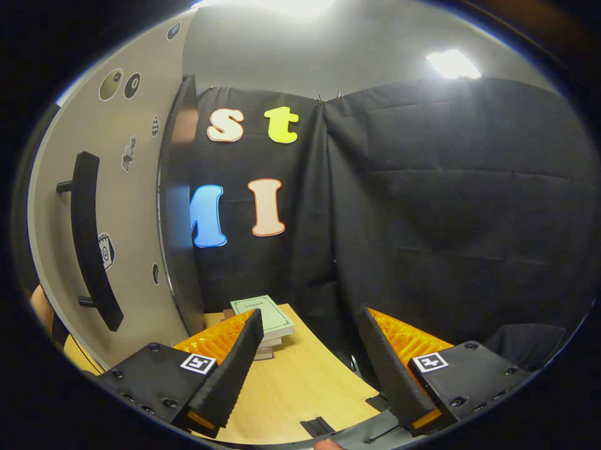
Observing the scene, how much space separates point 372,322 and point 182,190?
59.5 centimetres

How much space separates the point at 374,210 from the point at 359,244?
18.8 centimetres

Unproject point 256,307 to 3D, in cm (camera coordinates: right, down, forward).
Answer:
(-16.4, 34.1, 65.7)

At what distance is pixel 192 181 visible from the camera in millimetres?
779

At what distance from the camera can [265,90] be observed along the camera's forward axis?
94.9 cm

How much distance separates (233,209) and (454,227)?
0.931 meters

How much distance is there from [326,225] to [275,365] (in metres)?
0.768

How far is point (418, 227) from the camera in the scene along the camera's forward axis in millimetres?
690

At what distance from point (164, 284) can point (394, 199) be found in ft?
2.780

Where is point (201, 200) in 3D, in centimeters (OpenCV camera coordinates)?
(-43.4, -12.1, 79.0)

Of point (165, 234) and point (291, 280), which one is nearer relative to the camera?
point (165, 234)

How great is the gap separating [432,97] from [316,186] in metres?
0.815

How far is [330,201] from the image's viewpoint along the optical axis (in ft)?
3.347

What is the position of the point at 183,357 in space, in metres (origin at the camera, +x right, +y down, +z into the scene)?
(-0.056, 0.070, 0.061)

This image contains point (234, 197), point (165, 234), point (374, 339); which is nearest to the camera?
point (374, 339)

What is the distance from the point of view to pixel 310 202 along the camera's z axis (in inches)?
40.35

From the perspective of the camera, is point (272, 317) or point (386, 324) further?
point (272, 317)

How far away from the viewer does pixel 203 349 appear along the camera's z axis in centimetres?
7.9

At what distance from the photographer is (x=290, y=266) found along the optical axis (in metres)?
1.029

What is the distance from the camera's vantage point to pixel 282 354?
49.9 cm

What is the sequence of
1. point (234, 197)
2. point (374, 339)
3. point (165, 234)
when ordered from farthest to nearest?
1. point (234, 197)
2. point (165, 234)
3. point (374, 339)

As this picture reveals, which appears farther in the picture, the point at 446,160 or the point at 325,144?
the point at 325,144

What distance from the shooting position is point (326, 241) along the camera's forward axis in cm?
100.7
